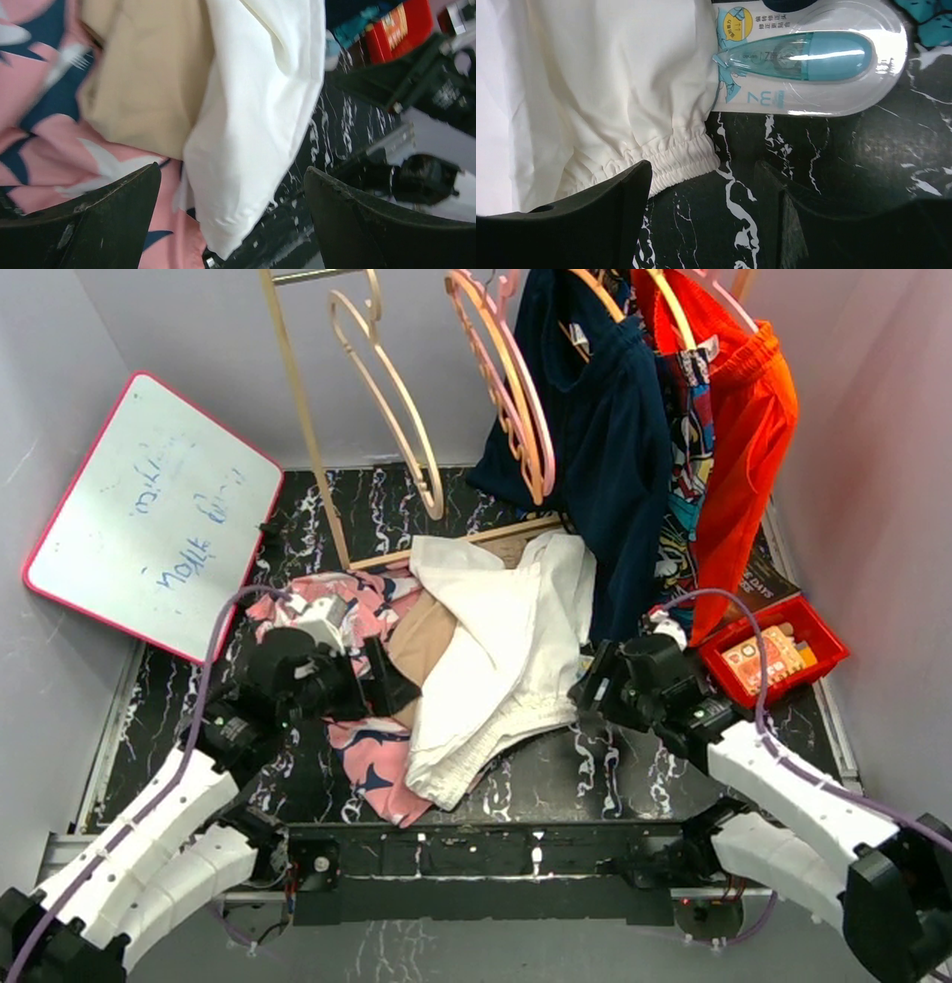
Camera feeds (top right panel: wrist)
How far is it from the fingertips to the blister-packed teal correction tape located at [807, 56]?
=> Measured from the fingertips, the blister-packed teal correction tape located at [807, 56] is 90 millimeters away.
